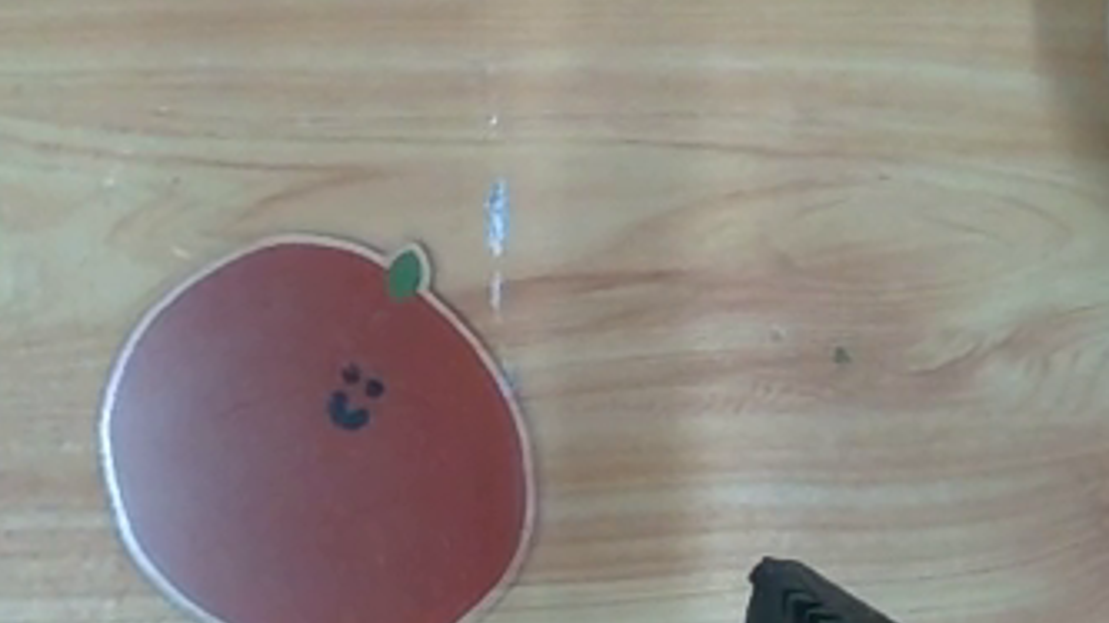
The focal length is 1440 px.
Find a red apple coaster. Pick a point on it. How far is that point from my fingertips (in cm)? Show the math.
Where the fingertips would meet: pixel (358, 602), depth ≈ 14.9 cm
Red apple coaster: pixel (308, 431), depth ≈ 28.5 cm
Forward = object depth - fingertip depth = 28.5 - 14.9 = 13.6 cm
Right of the fingertips ≈ -1.6 cm
Down from the fingertips ≈ -1.6 cm
Straight-line distance = sqrt(forward^2 + right^2 + down^2) = sqrt(13.6^2 + (-1.6)^2 + (-1.6)^2) = 13.8 cm
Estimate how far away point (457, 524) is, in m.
0.283
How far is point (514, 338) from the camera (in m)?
0.282
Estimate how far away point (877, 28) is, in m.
0.275
